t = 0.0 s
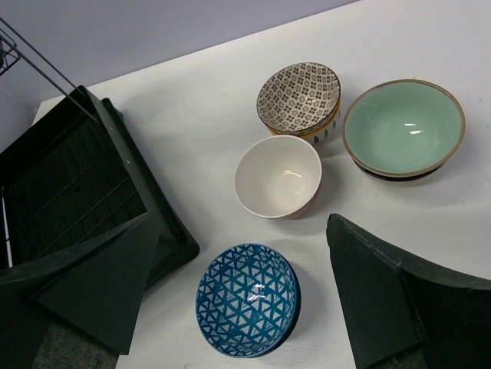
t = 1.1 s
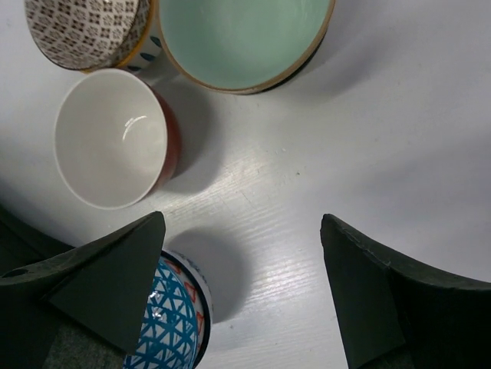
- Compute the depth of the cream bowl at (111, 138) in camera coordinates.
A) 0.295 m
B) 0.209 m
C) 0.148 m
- A
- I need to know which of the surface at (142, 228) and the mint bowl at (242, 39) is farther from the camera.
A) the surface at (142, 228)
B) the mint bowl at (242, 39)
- B
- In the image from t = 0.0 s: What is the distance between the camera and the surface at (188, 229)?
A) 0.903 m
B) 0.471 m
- B
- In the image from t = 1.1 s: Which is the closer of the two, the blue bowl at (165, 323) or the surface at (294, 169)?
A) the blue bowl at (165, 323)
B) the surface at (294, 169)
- A
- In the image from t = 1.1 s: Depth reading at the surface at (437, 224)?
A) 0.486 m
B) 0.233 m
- B
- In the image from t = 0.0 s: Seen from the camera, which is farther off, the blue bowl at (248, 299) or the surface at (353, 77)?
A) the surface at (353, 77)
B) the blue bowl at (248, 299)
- A
